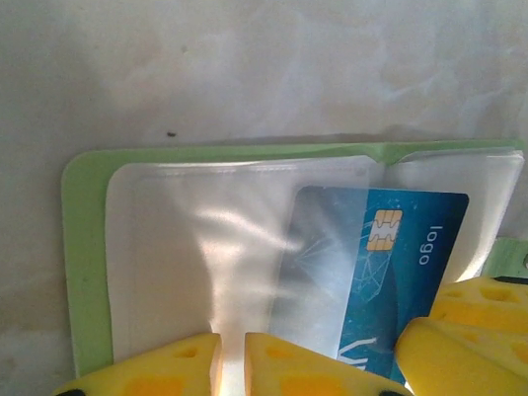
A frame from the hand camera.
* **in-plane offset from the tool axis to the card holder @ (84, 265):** left by 0.026 m, up by 0.032 m
